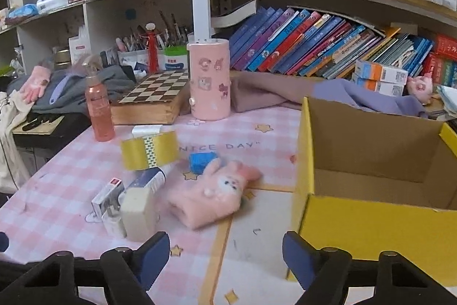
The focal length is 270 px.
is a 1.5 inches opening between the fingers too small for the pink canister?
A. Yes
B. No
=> A. Yes
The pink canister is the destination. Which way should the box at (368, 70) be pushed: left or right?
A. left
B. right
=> A. left
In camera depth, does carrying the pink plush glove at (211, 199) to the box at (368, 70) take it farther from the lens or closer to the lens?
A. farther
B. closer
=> A. farther
